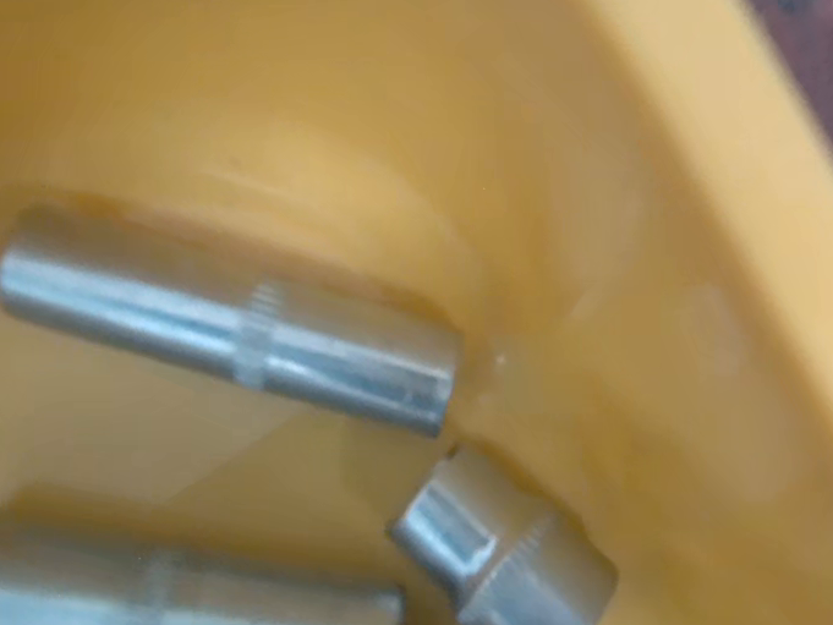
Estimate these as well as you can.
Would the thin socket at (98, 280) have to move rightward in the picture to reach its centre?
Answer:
Yes
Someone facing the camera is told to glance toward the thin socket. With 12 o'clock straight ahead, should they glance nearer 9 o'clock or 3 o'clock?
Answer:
3 o'clock
